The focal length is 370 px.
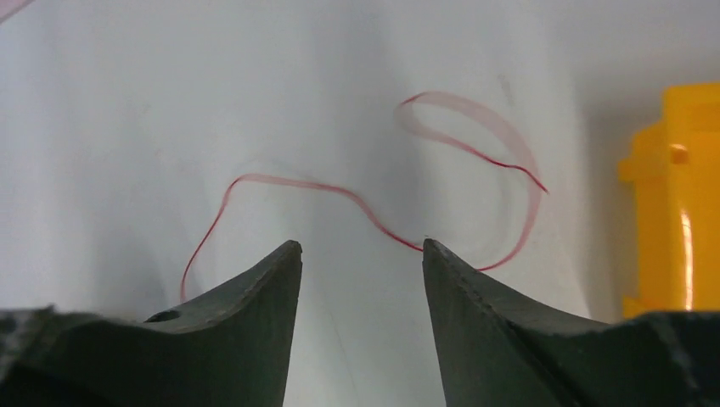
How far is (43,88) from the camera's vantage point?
44.3 centimetres

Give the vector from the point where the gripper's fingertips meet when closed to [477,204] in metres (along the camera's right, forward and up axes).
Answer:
(0.088, 0.128, 0.017)

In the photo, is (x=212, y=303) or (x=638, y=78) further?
(x=638, y=78)

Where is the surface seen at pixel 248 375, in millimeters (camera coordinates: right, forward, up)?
(-25, 80, -38)

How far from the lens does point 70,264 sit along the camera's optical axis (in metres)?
0.418

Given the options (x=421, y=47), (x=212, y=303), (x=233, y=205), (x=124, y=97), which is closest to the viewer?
(x=212, y=303)

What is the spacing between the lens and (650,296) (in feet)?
0.694

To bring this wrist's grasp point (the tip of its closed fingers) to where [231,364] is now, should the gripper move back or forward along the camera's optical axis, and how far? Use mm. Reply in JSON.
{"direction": "back", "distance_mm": 79}

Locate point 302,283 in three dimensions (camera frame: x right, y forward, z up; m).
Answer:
(-0.053, 0.322, -0.069)

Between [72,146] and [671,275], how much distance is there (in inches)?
22.04

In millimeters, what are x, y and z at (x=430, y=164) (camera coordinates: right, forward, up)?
(54, 290, 32)

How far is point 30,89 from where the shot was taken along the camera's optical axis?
451 millimetres

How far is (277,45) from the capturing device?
0.339m

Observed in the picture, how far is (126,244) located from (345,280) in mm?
255

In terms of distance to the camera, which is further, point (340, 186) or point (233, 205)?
point (233, 205)

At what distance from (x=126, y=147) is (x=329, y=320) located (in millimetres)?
293

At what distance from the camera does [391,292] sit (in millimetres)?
296

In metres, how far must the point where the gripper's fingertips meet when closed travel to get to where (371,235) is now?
0.154

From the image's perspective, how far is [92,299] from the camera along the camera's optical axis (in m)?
0.405

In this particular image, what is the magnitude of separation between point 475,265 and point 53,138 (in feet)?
1.644

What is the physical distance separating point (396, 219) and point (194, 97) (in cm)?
24.2

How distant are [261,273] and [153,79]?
1.237 ft

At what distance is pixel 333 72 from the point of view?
319mm

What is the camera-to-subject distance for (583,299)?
25.3 cm

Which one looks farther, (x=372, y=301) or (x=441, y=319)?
(x=372, y=301)

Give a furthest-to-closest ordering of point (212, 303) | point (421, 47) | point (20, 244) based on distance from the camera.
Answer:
point (20, 244) > point (421, 47) > point (212, 303)

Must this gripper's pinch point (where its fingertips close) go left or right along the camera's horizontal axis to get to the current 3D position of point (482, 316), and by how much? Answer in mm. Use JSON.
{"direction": "right", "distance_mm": 26}
